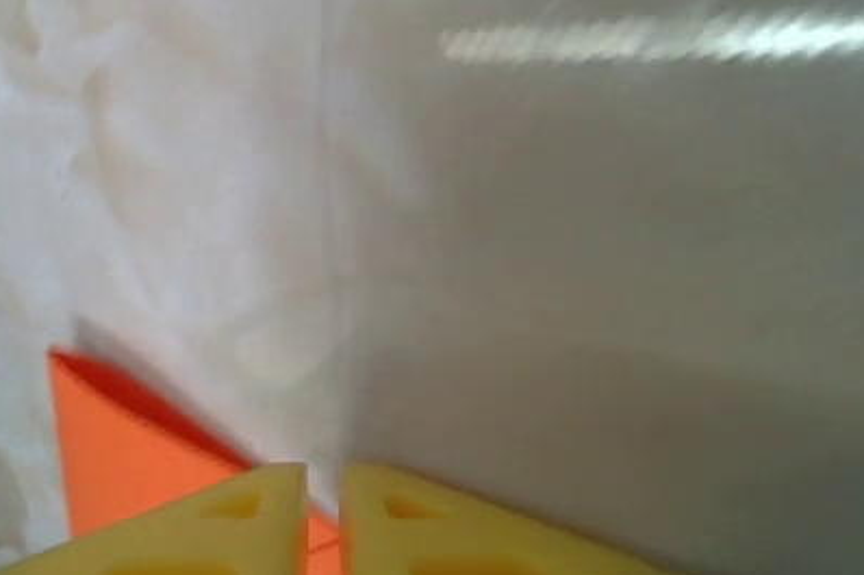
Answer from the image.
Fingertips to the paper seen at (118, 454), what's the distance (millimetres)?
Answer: About 46 millimeters.
